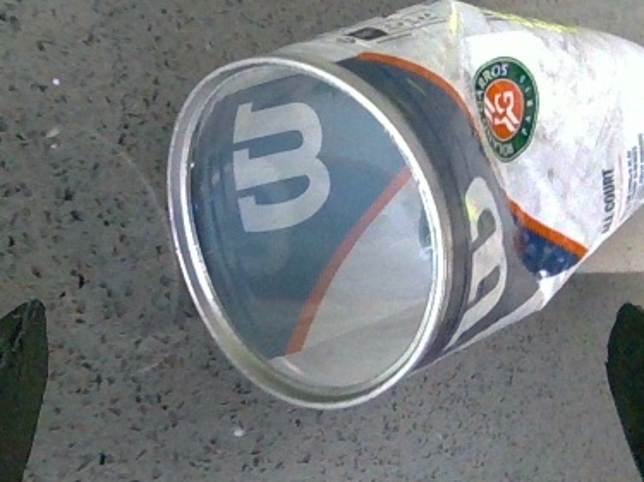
- Which is nearer to us in this shot, pixel x=455, y=400 or pixel x=469, y=102?
= pixel x=469, y=102
- What depth does the camera see pixel x=577, y=150 at in cm? No need to be exact.
= 20
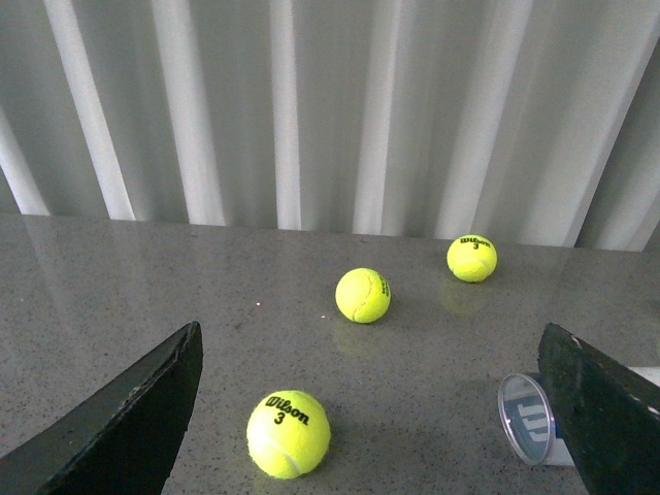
- Which is nearer to us in this shot, pixel x=116, y=352 or pixel x=548, y=300?
= pixel x=116, y=352
- What depth does the camera see pixel x=143, y=335 at in cm? No need to be exact.
= 48
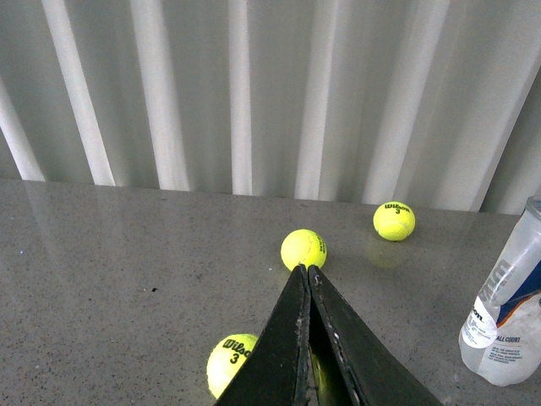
- Which is nearer to us in this shot, pixel x=19, y=212 or pixel x=483, y=304?
= pixel x=483, y=304
- What depth does the camera see pixel x=135, y=115 at in cm? No need to be exact.
= 66
